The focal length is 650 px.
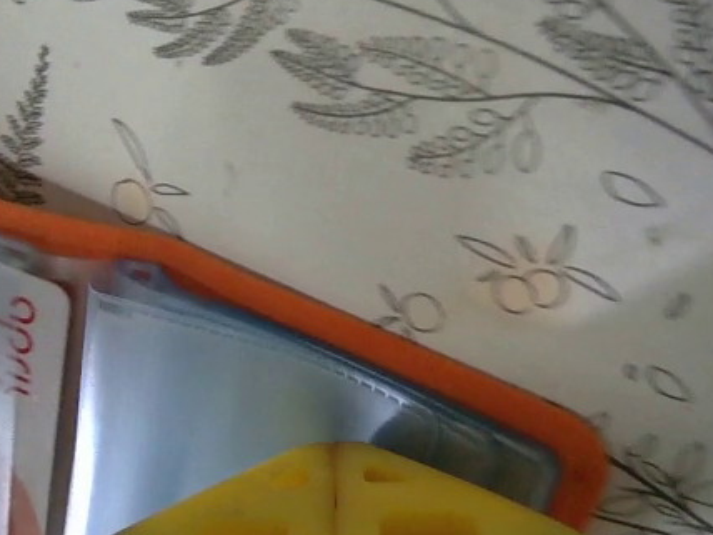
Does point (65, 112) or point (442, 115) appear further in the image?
point (65, 112)

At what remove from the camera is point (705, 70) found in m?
0.069

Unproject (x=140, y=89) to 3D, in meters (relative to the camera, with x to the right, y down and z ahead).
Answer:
(-0.034, -0.028, 0.100)

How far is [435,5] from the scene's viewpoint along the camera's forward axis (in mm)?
79

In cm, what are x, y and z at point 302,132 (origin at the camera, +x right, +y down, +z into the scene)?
(-0.8, -1.9, 9.1)

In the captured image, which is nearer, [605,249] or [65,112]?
[605,249]

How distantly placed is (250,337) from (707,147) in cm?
6.3

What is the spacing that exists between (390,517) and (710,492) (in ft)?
0.129

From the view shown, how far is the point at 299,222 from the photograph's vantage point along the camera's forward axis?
9.5 centimetres

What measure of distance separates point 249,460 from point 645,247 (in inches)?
2.50

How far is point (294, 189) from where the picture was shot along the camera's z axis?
9.3 cm

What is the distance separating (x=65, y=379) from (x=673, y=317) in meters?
0.091

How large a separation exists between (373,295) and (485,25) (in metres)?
0.039

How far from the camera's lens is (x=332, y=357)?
0.094 m

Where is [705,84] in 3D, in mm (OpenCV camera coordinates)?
(37, -20, 70)

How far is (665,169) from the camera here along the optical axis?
0.241 ft

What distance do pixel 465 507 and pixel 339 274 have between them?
36 millimetres

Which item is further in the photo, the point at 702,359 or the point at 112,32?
the point at 112,32

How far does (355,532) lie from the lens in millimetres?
68

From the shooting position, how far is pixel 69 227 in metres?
0.104

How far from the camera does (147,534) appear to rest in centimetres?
6.7
